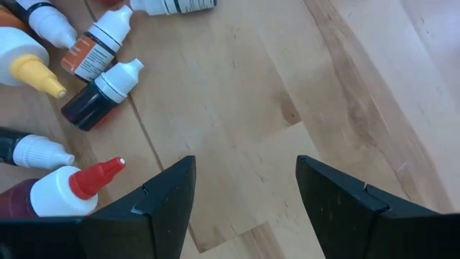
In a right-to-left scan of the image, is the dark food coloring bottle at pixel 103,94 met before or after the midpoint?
After.
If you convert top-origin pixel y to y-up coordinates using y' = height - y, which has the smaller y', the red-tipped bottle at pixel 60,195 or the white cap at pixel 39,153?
The red-tipped bottle.
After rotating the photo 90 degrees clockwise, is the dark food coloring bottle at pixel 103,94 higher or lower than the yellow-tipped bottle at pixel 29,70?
Lower.
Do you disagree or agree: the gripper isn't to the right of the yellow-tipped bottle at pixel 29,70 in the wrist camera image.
Disagree.
